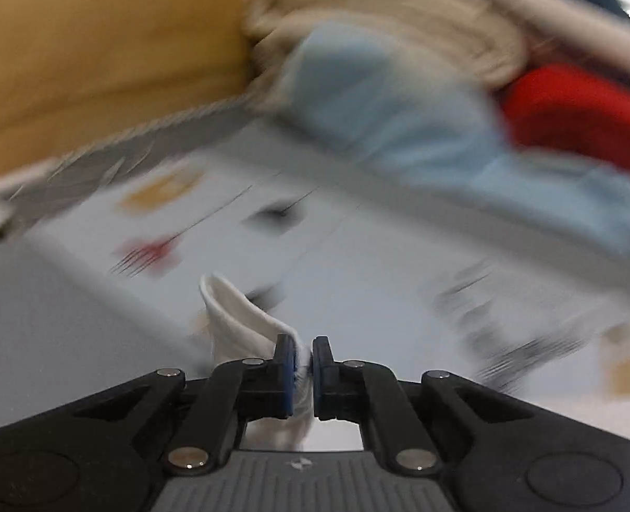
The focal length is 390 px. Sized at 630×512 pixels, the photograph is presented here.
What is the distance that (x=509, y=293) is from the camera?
339 mm

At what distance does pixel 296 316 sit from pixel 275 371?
18.4 centimetres

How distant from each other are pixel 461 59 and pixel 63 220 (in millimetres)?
648

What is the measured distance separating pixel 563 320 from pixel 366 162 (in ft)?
1.151

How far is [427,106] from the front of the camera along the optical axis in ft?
1.939

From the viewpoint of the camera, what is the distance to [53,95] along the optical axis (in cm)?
46.9

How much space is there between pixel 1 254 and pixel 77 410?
0.339m

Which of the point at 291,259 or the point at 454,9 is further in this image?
the point at 454,9

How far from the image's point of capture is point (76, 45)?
18.39 inches

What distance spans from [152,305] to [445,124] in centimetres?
52.8

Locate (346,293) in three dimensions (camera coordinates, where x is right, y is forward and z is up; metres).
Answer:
(0.026, 0.318, -0.031)

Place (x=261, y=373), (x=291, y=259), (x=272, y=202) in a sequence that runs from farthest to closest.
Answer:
(x=272, y=202)
(x=291, y=259)
(x=261, y=373)

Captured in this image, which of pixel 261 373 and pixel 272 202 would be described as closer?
pixel 261 373

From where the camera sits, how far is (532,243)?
425mm

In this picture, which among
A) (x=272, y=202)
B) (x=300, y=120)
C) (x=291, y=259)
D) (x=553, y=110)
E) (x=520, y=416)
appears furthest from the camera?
(x=300, y=120)

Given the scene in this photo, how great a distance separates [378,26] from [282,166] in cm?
32.0

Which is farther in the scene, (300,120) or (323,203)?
(300,120)

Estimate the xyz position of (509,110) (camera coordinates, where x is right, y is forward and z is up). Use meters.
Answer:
(0.351, 0.600, 0.258)

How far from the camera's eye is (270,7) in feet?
2.417

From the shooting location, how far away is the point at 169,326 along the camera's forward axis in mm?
260

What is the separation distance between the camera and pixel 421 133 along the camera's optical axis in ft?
1.990

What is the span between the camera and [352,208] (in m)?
0.438

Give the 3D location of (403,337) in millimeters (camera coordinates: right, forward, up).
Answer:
(66, 284, -61)
